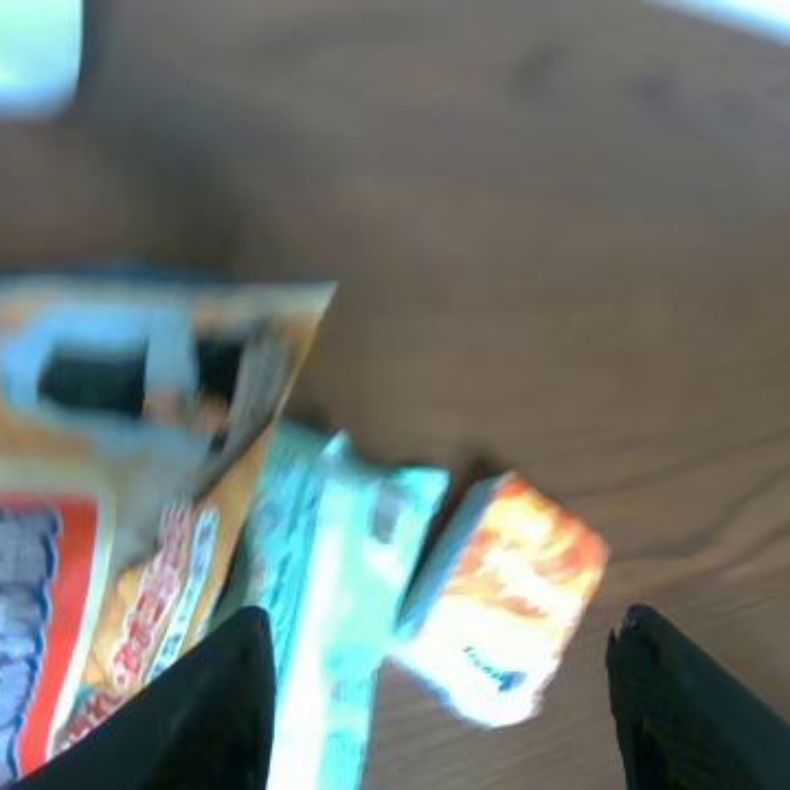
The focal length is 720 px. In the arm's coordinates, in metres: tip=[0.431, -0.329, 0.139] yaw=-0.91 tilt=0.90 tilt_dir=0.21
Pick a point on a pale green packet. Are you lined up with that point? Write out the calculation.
Pale green packet: at (341, 508)
Spot straight below the gripper: (197, 638)
Offset right in the image: about 0.036 m
Offset up in the image: about 0.041 m
Image right, in the arm's axes = (cos(yaw), sin(yaw)) = (cos(-0.91), sin(-0.91)) = (0.614, -0.790)
Image up, in the arm's axes = (-sin(yaw), cos(yaw)) = (0.790, 0.614)
Move = offset right * image right + offset up * image up = 0.036 * (0.614, -0.790) + 0.041 * (0.790, 0.614) = (0.054, -0.003) m
New position = tip + move = (0.431, -0.329) + (0.054, -0.003) = (0.485, -0.332) m
Length of the move = sqrt(0.054^2 + (-0.003)^2) = 0.054 m
Lined up (within 0.02 m)? 0.054 >= 0.02, so no
